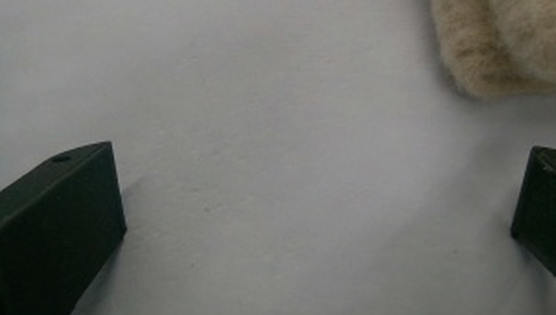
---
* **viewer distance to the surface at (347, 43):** 12.0 cm.
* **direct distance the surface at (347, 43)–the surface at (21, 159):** 9.4 cm.
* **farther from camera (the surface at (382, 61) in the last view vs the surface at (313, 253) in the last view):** The surface at (382, 61) in the last view.
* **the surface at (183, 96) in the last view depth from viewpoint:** 11.2 cm.
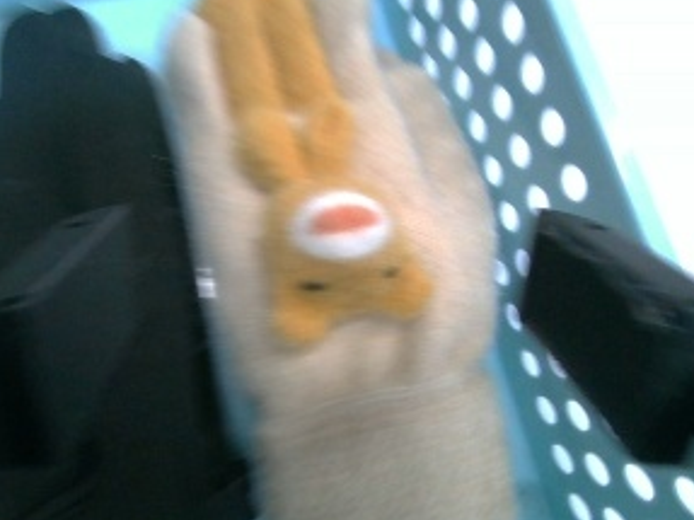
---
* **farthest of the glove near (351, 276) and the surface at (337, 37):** The surface at (337, 37).
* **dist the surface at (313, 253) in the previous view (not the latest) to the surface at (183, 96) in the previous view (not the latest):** 5.6 cm.
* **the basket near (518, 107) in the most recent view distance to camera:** 15.0 cm.
